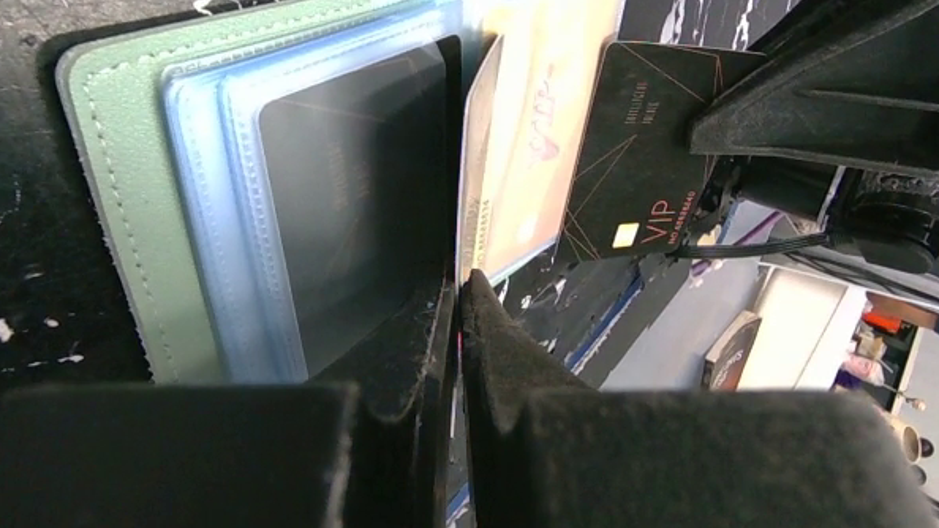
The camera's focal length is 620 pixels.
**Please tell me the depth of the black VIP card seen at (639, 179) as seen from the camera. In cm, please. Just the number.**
21.4

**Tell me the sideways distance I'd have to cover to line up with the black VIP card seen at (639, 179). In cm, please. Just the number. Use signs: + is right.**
6.2

